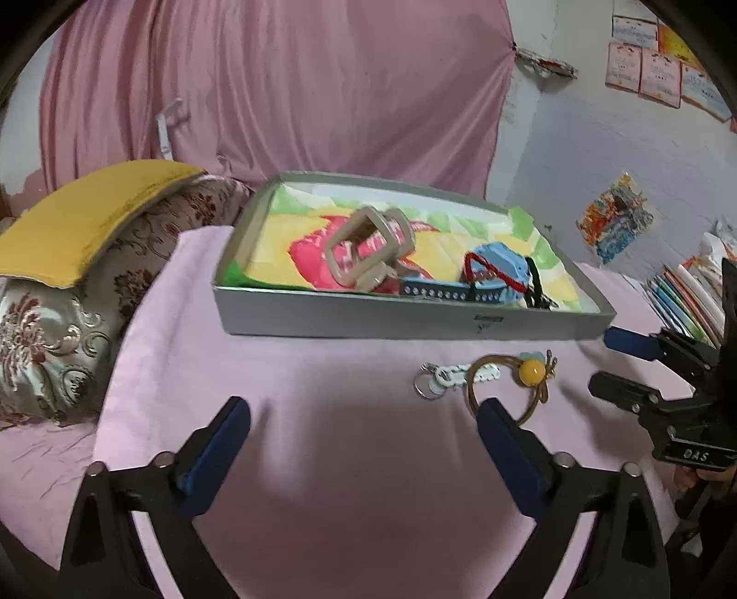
Q: distance from camera to the spot at (249, 513)? I need it in cm. Format: JSON
A: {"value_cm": 9.3}
Q: Distance from camera: which is greater, the spot at (352, 440) or the spot at (453, 263)? Format: JSON
A: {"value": "spot at (453, 263)"}
Q: In three-dimensional space, how far apart are the spot at (361, 309) and the spot at (287, 307)? I need it in cm. Format: JSON
A: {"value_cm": 4.0}
